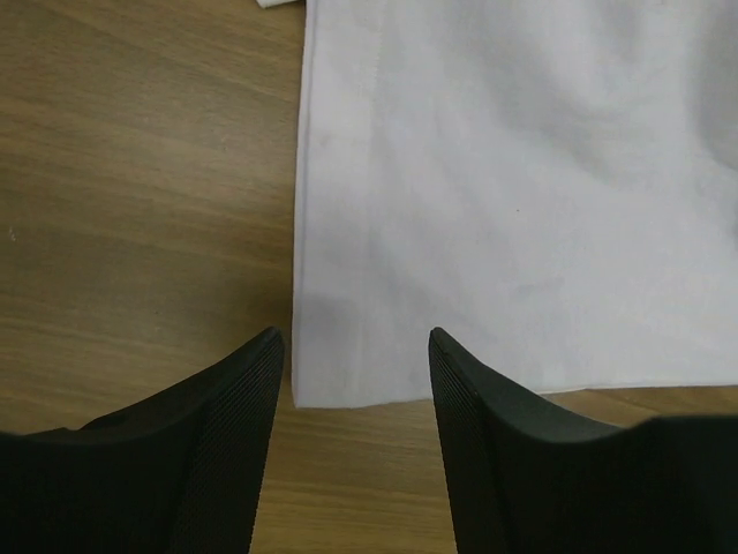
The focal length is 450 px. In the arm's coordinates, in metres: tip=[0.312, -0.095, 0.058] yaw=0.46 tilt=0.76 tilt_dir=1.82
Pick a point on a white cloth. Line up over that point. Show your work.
White cloth: pixel (519, 170)
Spot straight below the gripper: (336, 311)
Error right in the picture ≈ 0.081 m
Error up in the picture ≈ 0.060 m
Picture right, in the arm's axes = (cos(yaw), sin(yaw)) = (cos(0.46), sin(0.46)) = (0.896, 0.444)
Picture up, in the arm's axes = (-sin(yaw), cos(yaw)) = (-0.444, 0.896)
Move = error right · picture right + error up · picture up = 0.081 · (0.896, 0.444) + 0.060 · (-0.444, 0.896) = (0.046, 0.090) m
Target = tip + move = (0.312, -0.095) + (0.046, 0.090) = (0.358, -0.005) m
Distance to move = √(0.046² + 0.090²) = 0.101 m
Lined up before the move (within 0.02 m)? 0.101 ≥ 0.02, so no
